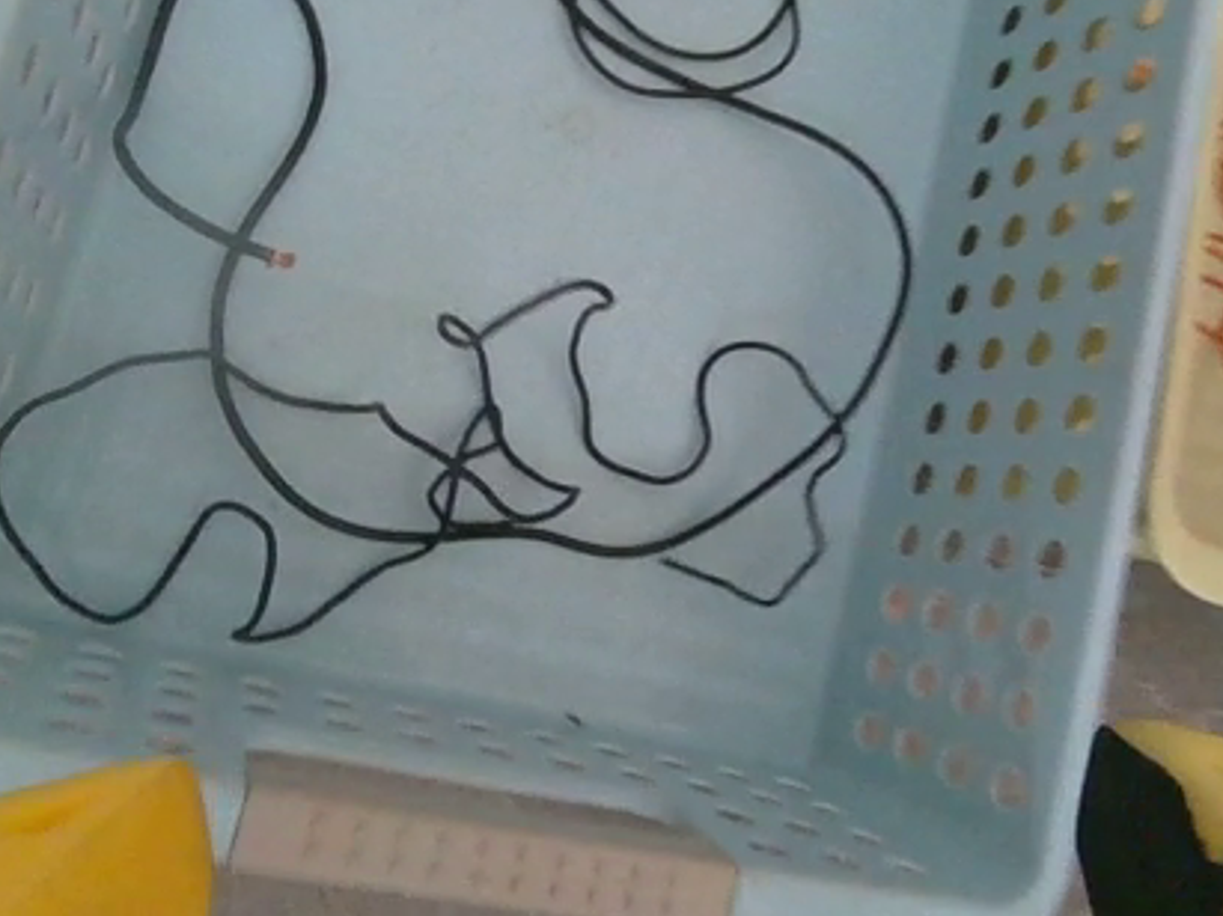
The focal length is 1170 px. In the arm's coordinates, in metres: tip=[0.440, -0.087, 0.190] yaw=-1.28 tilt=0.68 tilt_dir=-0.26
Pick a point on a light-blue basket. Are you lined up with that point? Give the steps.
Light-blue basket: pixel (1087, 233)
Where the gripper would land if lowered straight down: (346, 604)
Gap right in the picture ≈ 0.144 m
Gap up in the picture ≈ 0.075 m
Picture right, in the arm's axes = (cos(yaw), sin(yaw)) = (cos(-1.28), sin(-1.28)) = (0.287, -0.958)
Picture up, in the arm's axes = (-sin(yaw), cos(yaw)) = (0.958, 0.287)
Move = gap right * picture right + gap up * picture up = 0.144 * (0.287, -0.958) + 0.075 * (0.958, 0.287) = (0.113, -0.116) m
Goal = tip + move = (0.440, -0.087) + (0.113, -0.116) = (0.553, -0.203) m
Length of the move = sqrt(0.113^2 + (-0.116)^2) = 0.162 m
Lined up (within 0.02 m)? 0.162 >= 0.02, so no
